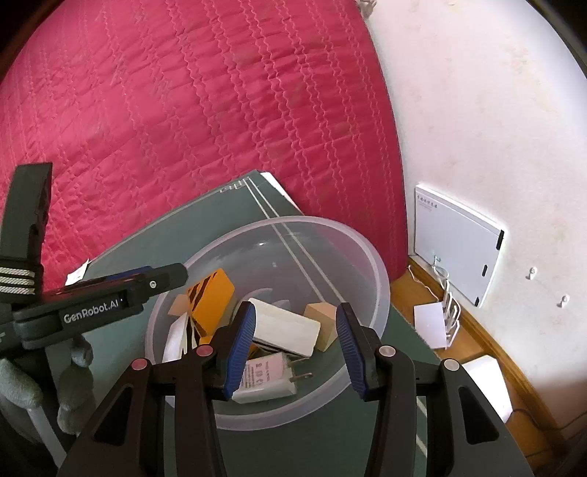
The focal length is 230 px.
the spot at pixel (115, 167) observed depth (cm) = 47
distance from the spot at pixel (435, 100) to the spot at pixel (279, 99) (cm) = 46
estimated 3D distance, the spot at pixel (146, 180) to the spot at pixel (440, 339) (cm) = 116
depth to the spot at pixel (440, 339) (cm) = 70
